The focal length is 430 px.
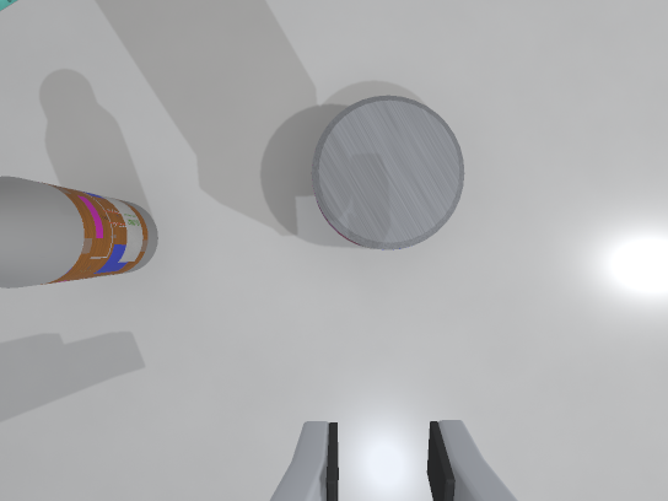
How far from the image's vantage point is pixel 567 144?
271mm

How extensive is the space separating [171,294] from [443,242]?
17.3 cm

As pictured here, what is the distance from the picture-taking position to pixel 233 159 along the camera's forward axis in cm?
26.9

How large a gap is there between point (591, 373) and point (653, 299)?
0.207 ft

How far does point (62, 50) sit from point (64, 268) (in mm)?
161

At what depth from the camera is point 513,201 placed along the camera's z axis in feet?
0.890

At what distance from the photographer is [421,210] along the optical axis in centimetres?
23.6

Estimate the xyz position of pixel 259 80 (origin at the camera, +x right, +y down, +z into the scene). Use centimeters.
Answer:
(-4.5, -10.4, 26.8)

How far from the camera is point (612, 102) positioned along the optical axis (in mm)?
271

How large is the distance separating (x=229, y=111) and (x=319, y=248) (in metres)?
0.101

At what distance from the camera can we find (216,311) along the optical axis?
0.270m

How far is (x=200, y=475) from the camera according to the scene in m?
0.271

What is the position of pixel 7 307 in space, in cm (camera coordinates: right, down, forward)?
(-19.9, 3.5, 26.8)

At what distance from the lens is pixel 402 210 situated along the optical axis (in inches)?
9.27
